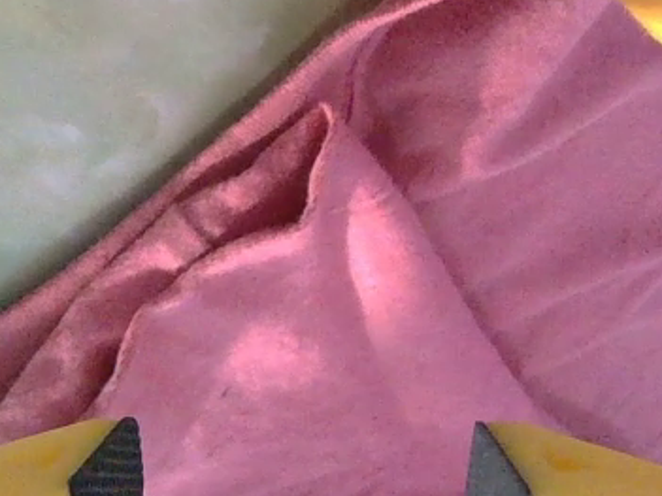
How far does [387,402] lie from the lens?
0.758 ft

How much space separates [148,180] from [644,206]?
185 millimetres

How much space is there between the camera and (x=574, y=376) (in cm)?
31.1

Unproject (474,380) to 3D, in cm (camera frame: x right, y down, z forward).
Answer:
(4.5, 4.1, 24.2)

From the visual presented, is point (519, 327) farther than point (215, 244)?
Yes

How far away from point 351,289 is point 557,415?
0.17 meters

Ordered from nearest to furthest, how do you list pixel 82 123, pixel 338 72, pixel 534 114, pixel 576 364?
pixel 82 123 < pixel 338 72 < pixel 534 114 < pixel 576 364

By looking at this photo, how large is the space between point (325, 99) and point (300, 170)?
17 millimetres

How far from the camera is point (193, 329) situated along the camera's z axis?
17.3 cm

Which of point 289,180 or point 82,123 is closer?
point 82,123

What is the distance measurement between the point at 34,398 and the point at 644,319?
24.8 centimetres

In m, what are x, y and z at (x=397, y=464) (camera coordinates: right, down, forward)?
(0.022, 0.073, 0.260)

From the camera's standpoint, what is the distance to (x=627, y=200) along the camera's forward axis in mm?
256

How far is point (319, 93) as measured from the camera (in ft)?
0.51

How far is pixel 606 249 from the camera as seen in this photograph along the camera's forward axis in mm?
267

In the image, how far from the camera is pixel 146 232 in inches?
6.17

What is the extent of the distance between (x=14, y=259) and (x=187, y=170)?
0.127ft

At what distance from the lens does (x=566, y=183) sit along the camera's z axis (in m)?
0.23

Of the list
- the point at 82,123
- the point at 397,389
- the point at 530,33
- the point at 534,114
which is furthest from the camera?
the point at 397,389

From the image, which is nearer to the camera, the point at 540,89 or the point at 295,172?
the point at 295,172

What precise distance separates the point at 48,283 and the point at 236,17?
6.7 centimetres

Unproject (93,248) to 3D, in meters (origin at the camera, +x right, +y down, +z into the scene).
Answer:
(-0.050, 0.000, 0.153)

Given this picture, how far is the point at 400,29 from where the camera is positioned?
0.529 feet
